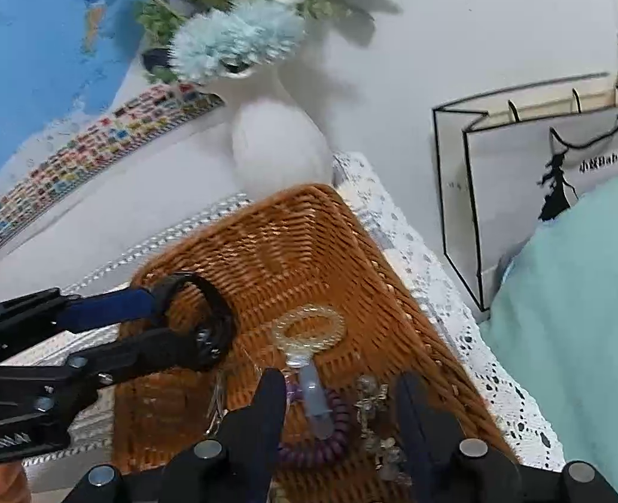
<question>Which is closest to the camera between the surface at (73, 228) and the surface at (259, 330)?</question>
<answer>surface at (259, 330)</answer>
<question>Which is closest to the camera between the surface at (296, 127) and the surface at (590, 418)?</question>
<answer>surface at (590, 418)</answer>
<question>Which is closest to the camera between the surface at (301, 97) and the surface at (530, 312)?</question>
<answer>surface at (530, 312)</answer>
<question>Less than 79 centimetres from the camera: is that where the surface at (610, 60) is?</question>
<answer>Yes.</answer>
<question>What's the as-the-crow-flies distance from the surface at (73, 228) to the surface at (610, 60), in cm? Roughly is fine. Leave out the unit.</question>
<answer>84</answer>
